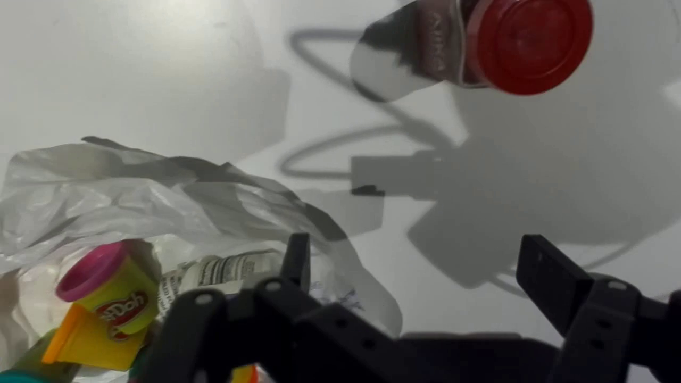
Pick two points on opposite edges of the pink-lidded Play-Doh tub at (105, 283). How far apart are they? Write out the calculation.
Real span ≈ 6.6 cm
Edge pixels: (82, 258), (139, 330)
Span in the image = sqrt((139 - 82)^2 + (330 - 258)^2) = 92 px
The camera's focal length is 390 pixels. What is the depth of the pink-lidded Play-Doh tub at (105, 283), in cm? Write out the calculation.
Distance = focal length * real span / span in the image = 390 * 6.6 / 92 = 28.0 cm
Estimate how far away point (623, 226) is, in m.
0.315
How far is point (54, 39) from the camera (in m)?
0.236
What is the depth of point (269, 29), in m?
0.240
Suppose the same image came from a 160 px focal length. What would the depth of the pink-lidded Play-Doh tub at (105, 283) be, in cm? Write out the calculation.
Distance = focal length * real span / span in the image = 160 * 6.6 / 92 = 11.5 cm
